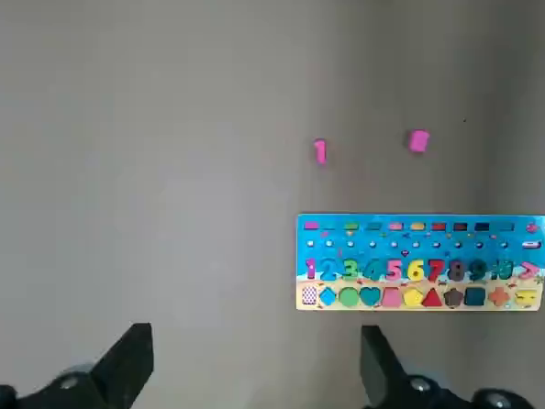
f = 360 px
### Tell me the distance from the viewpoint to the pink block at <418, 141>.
That's 0.584 metres.

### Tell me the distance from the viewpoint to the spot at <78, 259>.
That's 0.647 metres.

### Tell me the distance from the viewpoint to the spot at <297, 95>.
That's 0.593 metres.

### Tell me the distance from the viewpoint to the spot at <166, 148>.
That's 0.612 metres.

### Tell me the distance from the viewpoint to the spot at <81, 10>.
That's 0.582 metres.

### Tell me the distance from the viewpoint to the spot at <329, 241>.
That's 0.624 metres.

